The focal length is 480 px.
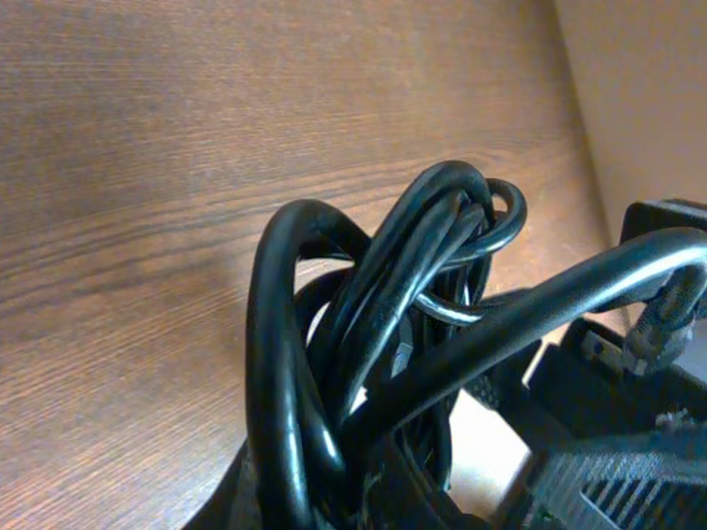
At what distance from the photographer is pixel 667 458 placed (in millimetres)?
137

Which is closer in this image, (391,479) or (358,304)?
(391,479)

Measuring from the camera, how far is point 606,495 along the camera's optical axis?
0.461ft

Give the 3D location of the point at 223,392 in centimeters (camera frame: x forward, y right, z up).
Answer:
(25.5, -7.1, -6.9)

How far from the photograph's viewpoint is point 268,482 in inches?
2.46

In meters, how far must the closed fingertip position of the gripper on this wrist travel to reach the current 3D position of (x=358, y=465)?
0.024

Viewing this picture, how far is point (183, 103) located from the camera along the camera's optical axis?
0.853ft

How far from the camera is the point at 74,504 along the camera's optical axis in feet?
0.643

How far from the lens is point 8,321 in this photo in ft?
0.613

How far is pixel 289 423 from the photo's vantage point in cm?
6.5

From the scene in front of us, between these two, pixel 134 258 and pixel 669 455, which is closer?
pixel 669 455

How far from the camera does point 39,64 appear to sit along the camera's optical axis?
20.8cm

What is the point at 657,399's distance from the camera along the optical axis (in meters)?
0.187

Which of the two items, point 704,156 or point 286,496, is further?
point 704,156

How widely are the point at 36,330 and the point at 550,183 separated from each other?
636 mm

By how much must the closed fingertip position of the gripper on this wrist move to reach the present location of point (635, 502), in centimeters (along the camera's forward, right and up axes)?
(4.6, 8.7, -3.5)

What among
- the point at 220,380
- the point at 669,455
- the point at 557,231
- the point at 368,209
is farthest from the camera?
the point at 557,231

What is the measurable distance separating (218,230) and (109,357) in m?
0.089

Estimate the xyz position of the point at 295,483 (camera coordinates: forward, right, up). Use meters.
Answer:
(0.064, -0.008, -0.030)

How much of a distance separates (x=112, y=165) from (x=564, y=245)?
23.86 inches

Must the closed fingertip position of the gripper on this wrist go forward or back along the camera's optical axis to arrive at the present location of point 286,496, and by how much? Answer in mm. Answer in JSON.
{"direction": "back", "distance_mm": 34}

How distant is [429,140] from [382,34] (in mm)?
101

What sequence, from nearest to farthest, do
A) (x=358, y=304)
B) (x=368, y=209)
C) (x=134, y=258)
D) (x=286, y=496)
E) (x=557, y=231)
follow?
1. (x=286, y=496)
2. (x=358, y=304)
3. (x=134, y=258)
4. (x=368, y=209)
5. (x=557, y=231)

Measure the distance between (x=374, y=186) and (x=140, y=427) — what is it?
9.41 inches

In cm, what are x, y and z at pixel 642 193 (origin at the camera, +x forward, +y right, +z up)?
(80.1, 47.4, 11.7)

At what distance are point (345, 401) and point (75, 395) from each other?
0.171 meters

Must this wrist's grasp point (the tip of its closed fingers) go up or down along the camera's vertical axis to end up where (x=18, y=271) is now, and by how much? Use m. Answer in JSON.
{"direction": "up", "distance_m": 0.031}
